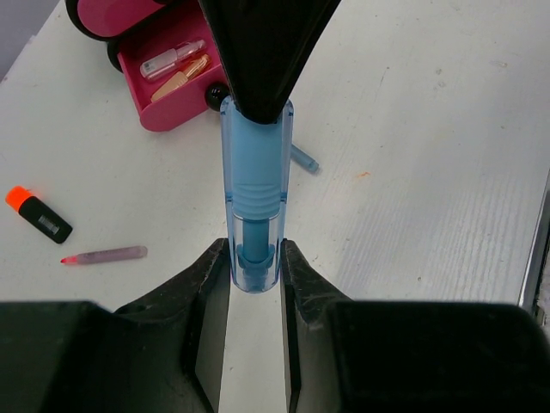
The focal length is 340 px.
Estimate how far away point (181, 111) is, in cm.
37.5
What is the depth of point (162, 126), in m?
0.384
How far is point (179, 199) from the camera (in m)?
0.361
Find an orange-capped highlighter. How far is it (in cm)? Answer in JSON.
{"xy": [29, 206], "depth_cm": 39.4}
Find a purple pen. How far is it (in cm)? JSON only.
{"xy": [131, 253], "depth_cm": 34.7}
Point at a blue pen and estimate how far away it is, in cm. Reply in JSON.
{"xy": [256, 150], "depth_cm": 12.7}
